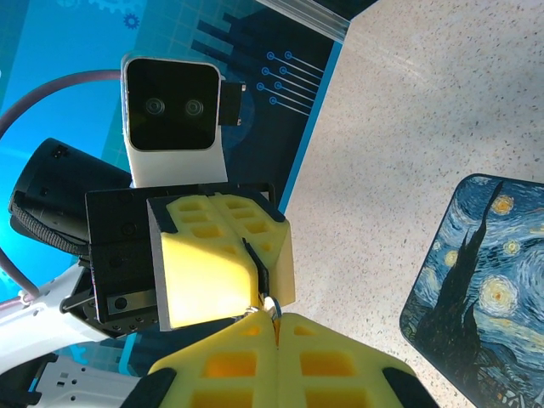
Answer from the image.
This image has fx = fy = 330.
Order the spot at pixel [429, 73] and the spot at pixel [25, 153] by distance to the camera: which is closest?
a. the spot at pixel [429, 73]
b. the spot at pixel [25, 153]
a

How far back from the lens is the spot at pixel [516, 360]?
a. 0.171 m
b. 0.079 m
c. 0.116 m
a

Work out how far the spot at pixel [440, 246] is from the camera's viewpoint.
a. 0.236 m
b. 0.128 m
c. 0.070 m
a

